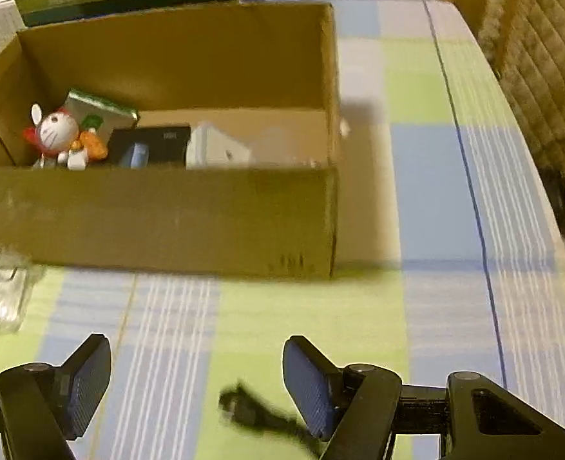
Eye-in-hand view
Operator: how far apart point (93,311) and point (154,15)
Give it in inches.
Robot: That's roughly 11.2 inches.
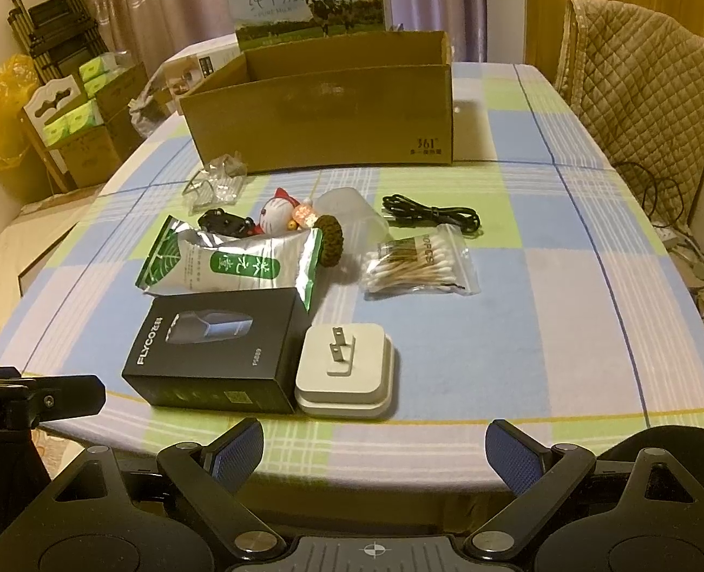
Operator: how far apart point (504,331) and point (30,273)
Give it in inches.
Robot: That's roughly 42.5 inches.
